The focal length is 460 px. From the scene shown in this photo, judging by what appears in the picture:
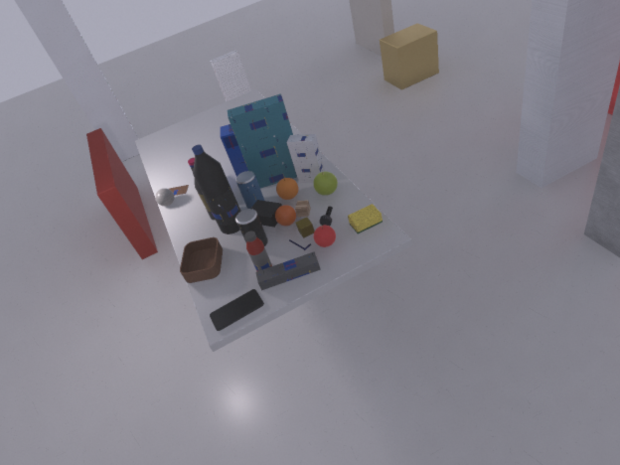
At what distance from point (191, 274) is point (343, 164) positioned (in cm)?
152.5

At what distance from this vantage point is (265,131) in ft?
4.984

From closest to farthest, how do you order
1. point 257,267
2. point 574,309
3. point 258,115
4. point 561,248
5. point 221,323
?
point 221,323 → point 257,267 → point 258,115 → point 574,309 → point 561,248

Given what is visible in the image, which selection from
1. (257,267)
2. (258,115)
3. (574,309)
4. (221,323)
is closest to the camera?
(221,323)

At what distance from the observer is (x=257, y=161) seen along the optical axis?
5.205 feet

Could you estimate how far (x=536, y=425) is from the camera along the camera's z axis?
145.6cm

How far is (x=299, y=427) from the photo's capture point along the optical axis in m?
1.626

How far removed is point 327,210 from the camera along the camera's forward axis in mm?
1452

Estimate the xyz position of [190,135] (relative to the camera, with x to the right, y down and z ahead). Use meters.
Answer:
(-0.537, -0.434, 2.073)

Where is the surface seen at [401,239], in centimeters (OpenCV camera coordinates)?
(26.2, 2.1, 132.4)

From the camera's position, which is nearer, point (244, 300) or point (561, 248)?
point (244, 300)

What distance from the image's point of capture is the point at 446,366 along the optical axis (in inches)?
65.55

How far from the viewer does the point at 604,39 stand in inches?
71.13

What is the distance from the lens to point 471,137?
8.532ft

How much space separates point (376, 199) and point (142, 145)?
45.90 inches

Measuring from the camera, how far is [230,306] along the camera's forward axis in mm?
1279

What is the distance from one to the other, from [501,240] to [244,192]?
1173 mm

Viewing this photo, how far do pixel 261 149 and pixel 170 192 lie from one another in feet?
1.281

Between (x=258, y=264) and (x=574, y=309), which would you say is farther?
(x=574, y=309)

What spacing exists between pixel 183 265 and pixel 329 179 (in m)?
0.531

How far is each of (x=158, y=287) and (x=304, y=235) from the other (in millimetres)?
1179

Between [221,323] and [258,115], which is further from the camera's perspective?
[258,115]

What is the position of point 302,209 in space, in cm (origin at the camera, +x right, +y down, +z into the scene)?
(-2.4, -7.4, 147.1)
